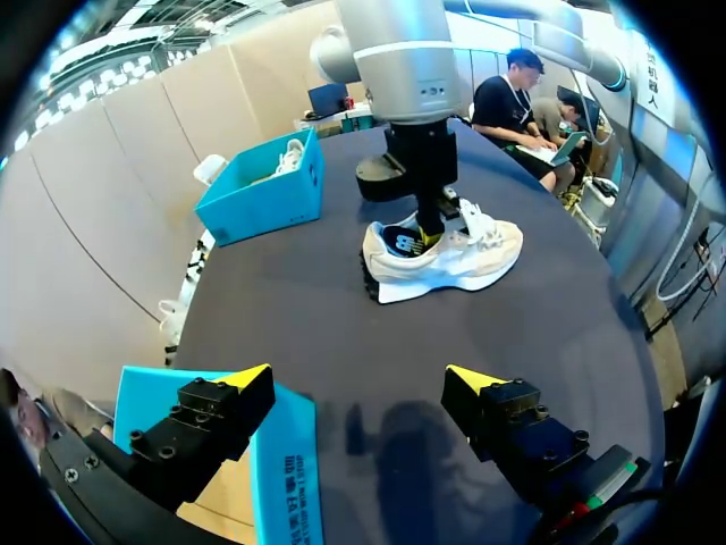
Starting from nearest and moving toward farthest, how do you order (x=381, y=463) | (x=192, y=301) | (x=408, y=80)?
(x=408, y=80) < (x=381, y=463) < (x=192, y=301)

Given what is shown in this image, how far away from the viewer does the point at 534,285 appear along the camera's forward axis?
341 mm

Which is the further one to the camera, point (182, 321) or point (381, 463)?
point (182, 321)

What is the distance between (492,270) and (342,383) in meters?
0.285

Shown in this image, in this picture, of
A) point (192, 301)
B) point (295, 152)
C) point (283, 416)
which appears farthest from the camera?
point (295, 152)

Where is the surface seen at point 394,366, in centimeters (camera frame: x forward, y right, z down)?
(31.7, 4.7, 12.2)

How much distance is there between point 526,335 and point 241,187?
0.900 meters

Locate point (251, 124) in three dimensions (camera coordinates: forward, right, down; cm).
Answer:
(212.7, -125.2, -176.4)

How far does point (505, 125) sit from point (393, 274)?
4.787 feet

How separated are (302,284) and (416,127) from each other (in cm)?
33.4

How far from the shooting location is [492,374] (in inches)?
10.87

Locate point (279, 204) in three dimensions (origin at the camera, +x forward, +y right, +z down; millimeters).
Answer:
(513, -186, -169)

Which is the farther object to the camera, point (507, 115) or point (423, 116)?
point (507, 115)

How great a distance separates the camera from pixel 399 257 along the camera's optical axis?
32.3cm

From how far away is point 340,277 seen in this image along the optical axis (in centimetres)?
43.4

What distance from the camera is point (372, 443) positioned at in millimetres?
254

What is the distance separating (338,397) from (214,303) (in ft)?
1.140

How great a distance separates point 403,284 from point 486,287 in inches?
5.71

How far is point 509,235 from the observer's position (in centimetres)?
33.7

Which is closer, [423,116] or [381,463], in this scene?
[423,116]

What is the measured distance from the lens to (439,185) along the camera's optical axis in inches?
9.65

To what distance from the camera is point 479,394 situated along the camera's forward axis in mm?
73

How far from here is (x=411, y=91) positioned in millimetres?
156
